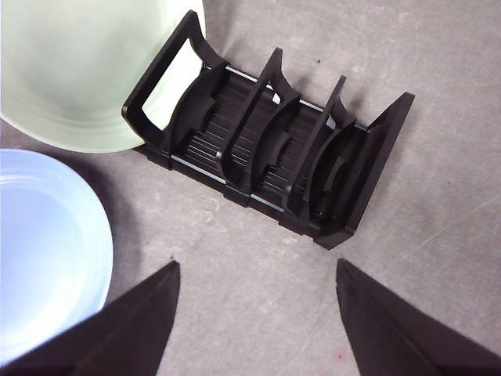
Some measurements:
(1) Sideways distance, fingertips to the blue plate at (39,251)? Measure in centimetres.
Solution: left by 18.2 centimeters
(2) The green plate at (78,71): left or right of the hand?
Solution: left
(3) If the gripper moves 40 centimeters in the direction it points, is it still short of the green plate at (78,71), or not?
Solution: no
(4) Forward distance along the gripper's axis, fingertips to the blue plate at (39,251)? Measure in centimetres.
Solution: 15.3 centimeters
